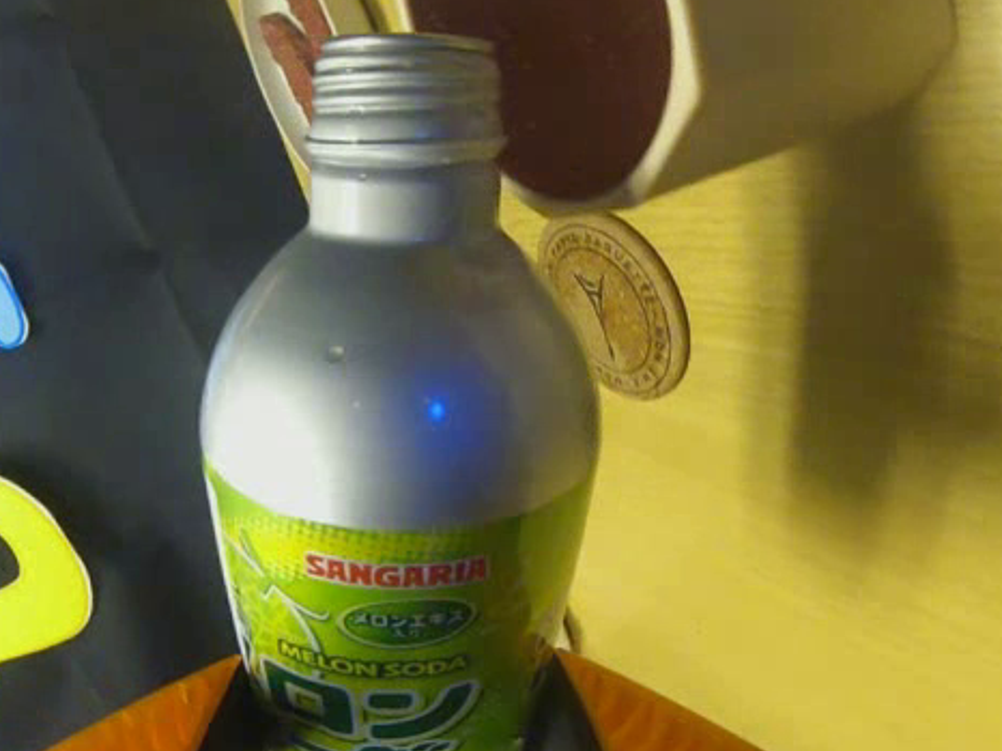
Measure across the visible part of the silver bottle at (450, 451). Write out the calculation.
Actual size ≈ 5.6 cm
Edge pixels: (203, 403), (589, 479)
Apparent size = √((589 - 203)² + (479 - 403)²) = 393 px
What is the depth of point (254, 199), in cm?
74.0
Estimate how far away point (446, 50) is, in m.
0.082
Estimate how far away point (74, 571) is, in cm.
76.5
